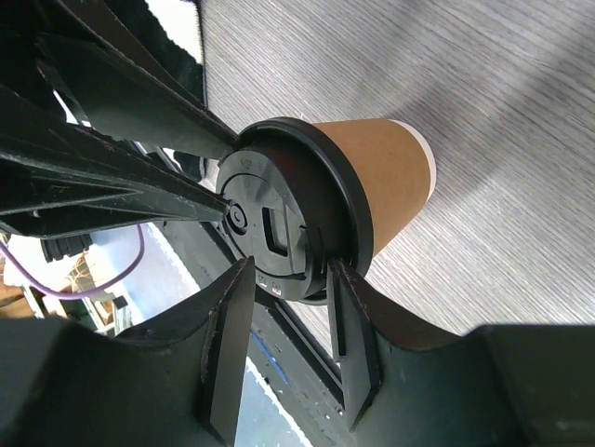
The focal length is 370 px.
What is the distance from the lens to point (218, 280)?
0.114m

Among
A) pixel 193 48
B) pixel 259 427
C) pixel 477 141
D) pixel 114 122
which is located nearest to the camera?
pixel 114 122

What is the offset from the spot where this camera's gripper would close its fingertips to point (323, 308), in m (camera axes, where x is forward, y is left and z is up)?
(0.175, -0.025, -0.058)

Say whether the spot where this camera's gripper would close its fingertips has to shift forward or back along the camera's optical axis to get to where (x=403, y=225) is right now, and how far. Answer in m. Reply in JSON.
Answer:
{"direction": "forward", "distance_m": 0.032}

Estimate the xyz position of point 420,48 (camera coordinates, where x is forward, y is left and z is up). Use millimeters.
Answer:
(188, -63, 90)

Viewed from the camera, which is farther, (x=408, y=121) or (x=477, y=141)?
(x=408, y=121)

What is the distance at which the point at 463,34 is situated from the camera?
0.171 metres

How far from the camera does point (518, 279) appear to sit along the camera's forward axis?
0.635 ft

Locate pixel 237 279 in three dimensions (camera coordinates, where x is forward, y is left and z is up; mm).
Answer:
(114, 19, -18)

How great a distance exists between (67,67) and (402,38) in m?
0.157

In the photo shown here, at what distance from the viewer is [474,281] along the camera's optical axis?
21.2 centimetres

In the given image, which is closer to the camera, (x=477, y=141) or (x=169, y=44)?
(x=477, y=141)

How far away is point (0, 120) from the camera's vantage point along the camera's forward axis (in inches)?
3.71

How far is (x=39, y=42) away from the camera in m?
0.122

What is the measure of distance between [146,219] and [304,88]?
0.150 m

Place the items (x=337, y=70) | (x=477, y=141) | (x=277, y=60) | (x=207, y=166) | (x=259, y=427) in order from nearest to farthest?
(x=477, y=141), (x=337, y=70), (x=277, y=60), (x=207, y=166), (x=259, y=427)

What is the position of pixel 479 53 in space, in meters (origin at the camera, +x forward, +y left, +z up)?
(0.169, -0.085, 0.079)

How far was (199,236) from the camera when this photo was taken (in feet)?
1.476

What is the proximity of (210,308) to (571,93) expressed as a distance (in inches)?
6.57

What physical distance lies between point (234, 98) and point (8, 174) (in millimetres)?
211

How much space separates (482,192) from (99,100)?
185mm

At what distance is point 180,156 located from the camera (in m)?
0.373

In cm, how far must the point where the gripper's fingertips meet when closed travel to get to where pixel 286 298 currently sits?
2.0

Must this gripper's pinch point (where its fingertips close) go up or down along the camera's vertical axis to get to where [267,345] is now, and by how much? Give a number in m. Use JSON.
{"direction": "down", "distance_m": 0.126}

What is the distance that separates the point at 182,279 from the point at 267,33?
1.279ft

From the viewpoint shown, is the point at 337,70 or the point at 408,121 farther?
the point at 337,70

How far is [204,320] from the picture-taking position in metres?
0.081
